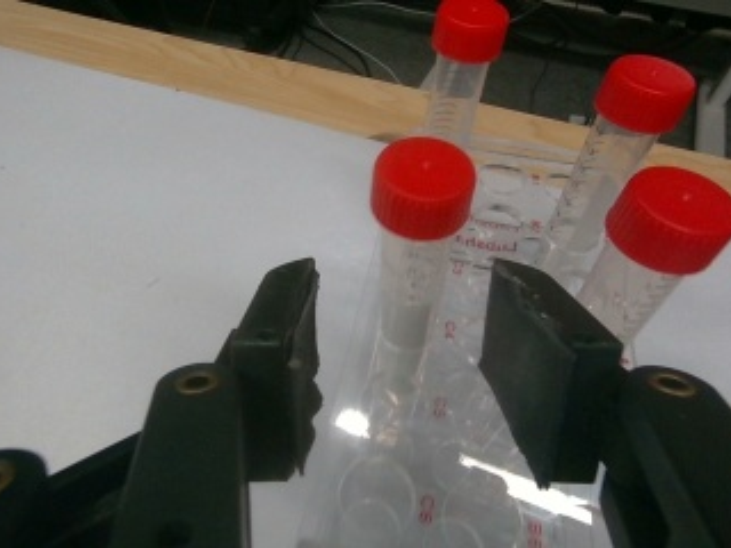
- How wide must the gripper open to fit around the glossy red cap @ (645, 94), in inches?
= 0.8
